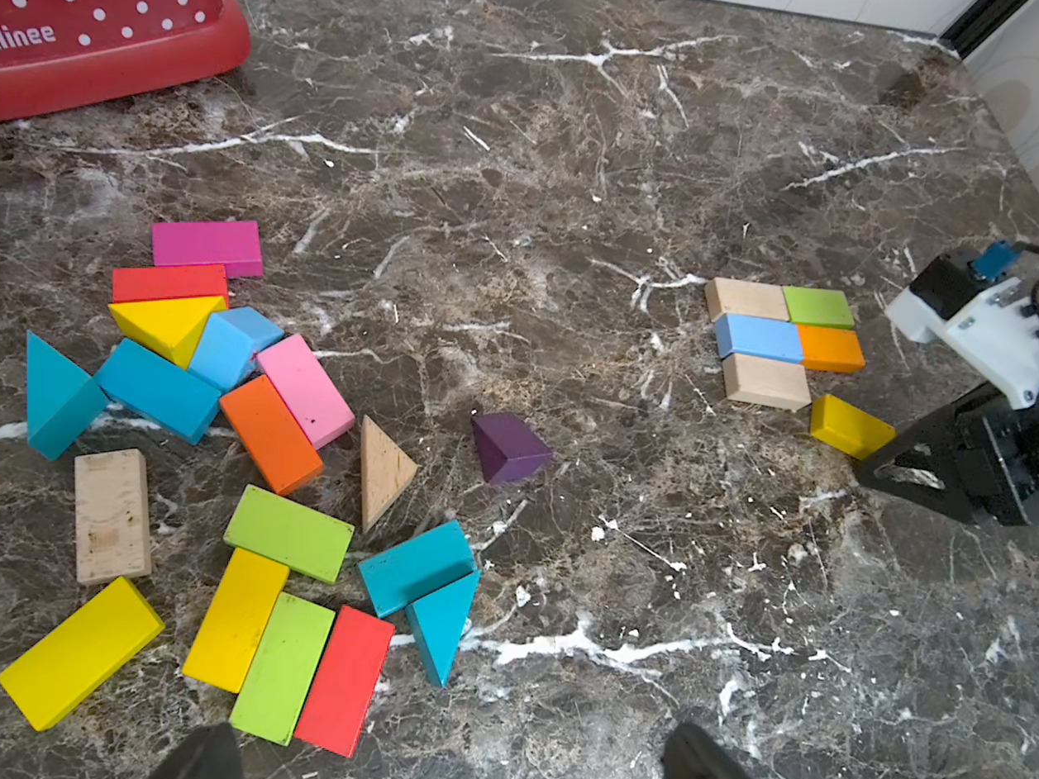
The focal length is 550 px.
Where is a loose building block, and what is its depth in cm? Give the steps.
Pixel: (288, 534)
Edge pixels: (235, 512), (344, 556)
Apparent size = √((344 − 235)² + (556 − 512)²) = 118 px
Real size ≈ 6.0 cm
Depth = focal length × real size ÷ apparent size = 550 × 6.0 ÷ 118 = 28.0 cm
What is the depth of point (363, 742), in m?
0.279
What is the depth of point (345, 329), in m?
0.351
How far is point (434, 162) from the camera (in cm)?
41.3
